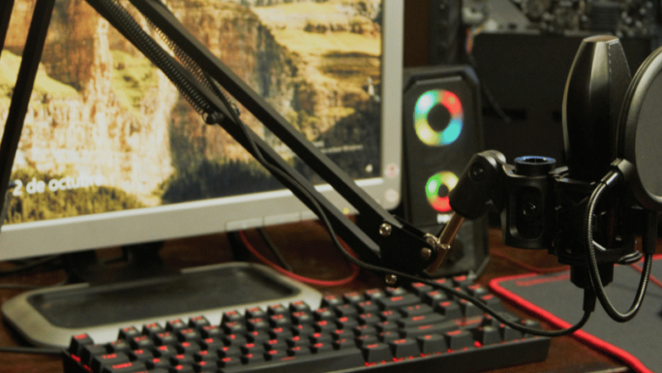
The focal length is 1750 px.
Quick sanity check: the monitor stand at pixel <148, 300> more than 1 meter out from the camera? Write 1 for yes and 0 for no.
1

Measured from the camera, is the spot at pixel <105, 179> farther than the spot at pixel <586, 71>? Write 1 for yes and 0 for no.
1

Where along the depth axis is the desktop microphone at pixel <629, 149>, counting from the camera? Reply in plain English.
1.0 meters.

